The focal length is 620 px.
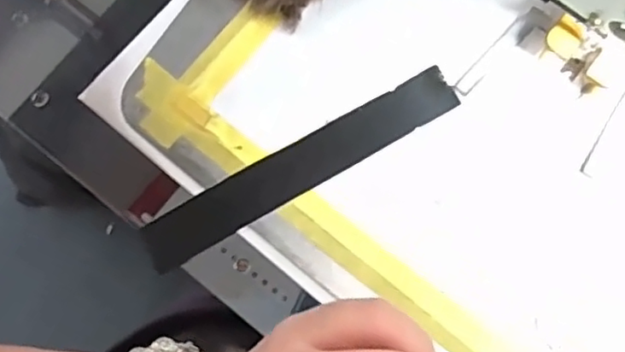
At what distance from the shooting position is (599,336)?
0.35 m

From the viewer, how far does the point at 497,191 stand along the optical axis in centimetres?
36.3

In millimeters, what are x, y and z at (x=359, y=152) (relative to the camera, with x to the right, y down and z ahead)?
(28, -14, 370)

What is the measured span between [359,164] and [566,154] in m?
0.12

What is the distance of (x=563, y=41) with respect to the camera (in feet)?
1.20

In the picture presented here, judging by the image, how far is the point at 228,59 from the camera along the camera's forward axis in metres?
0.38

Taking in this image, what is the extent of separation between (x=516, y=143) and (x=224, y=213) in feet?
0.58

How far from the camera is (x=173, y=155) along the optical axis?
368 millimetres

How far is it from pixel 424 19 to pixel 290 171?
12.8 centimetres

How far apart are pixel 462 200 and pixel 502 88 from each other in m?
0.07

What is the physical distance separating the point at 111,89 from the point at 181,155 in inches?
2.40

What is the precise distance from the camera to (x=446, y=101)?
1.238 ft

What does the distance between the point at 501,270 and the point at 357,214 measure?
8.8cm

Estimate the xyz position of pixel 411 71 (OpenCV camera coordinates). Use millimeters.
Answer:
(61, -64, 381)

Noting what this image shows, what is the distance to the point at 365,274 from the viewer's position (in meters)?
0.36

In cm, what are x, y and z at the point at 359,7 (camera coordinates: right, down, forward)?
(2.9, -10.5, 38.9)

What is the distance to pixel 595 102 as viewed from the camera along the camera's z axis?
0.37 m

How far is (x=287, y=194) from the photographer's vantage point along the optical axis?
36.4cm
